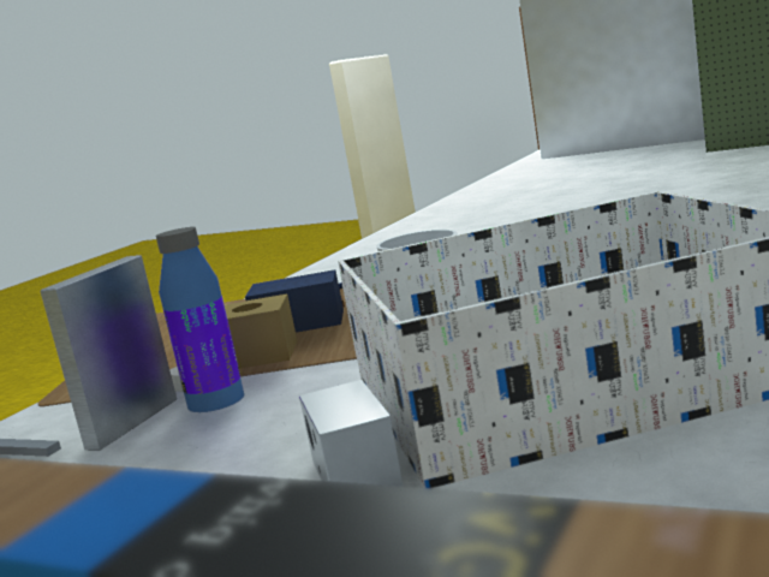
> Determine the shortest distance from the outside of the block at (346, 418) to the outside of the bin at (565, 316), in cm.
1.1 centimeters.
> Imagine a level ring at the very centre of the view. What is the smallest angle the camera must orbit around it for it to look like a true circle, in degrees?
77 deg.
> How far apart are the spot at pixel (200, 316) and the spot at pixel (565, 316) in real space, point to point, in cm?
29.2 centimeters.
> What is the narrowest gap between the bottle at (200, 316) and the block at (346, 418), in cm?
14.9 centimeters.
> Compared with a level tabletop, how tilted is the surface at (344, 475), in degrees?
90 deg.
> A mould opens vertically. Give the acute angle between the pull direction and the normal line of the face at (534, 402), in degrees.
90 deg.
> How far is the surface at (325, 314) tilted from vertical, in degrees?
0 deg.
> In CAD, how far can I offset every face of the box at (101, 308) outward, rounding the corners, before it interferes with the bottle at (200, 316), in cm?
1.8 centimeters.
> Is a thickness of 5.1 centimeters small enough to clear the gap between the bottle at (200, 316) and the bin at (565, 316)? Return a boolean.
True
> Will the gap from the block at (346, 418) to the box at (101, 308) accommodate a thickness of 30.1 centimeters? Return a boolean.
False
